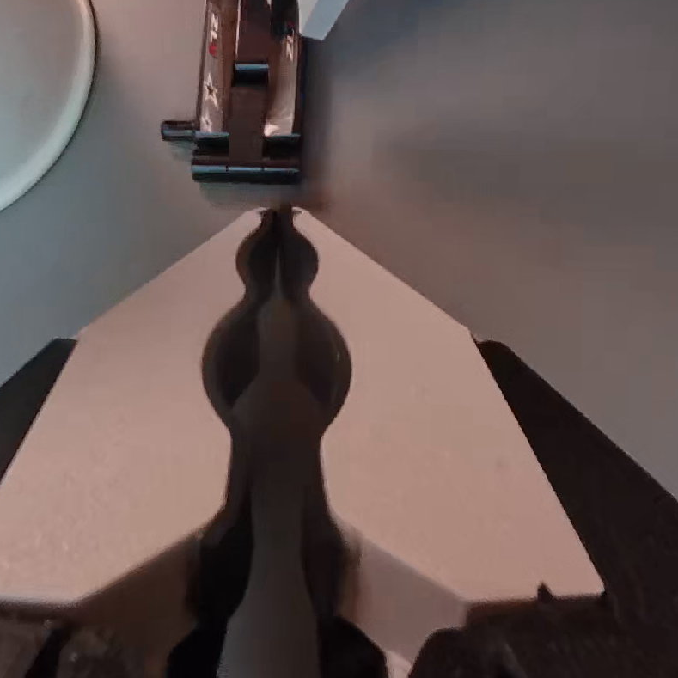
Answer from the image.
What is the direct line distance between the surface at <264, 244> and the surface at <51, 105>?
6.6cm
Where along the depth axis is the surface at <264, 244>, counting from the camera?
12.2cm
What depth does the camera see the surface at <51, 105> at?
14.5cm
